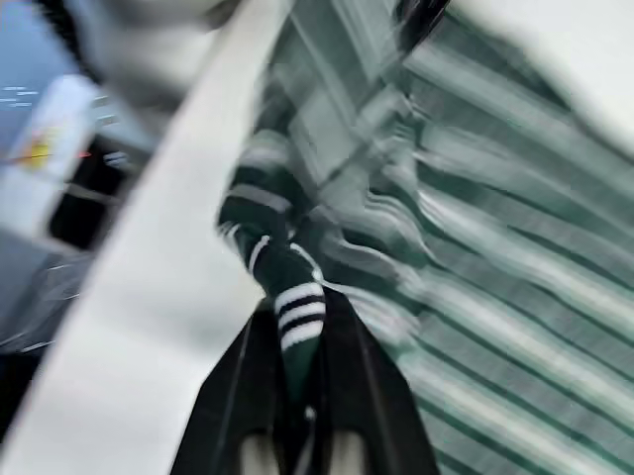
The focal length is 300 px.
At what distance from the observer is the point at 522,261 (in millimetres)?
186

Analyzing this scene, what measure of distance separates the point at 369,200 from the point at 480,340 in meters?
0.105

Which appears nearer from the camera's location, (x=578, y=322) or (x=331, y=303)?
(x=331, y=303)

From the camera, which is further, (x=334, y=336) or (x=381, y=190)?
(x=381, y=190)

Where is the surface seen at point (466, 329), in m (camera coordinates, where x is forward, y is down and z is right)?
(0.174, 0.041, 0.088)

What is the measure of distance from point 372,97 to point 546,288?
15.5 cm

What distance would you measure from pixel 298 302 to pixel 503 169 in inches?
7.30

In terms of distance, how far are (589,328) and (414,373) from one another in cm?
11.5

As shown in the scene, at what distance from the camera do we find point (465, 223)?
0.184m

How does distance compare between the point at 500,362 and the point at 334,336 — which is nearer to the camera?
the point at 334,336

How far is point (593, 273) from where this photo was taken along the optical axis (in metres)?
0.188

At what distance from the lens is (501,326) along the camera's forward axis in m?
0.177

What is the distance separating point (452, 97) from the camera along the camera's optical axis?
188mm

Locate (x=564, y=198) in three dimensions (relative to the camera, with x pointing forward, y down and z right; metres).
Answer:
(0.193, -0.039, 0.161)

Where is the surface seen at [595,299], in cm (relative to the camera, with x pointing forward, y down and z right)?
(18.6, 2.5, 17.5)

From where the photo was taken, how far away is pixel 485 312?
0.580 ft

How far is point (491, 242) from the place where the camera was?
0.185m

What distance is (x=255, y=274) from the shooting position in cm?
8.1

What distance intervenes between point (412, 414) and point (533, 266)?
17.6 cm

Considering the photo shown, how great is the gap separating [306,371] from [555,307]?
191mm

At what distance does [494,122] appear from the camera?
191 millimetres
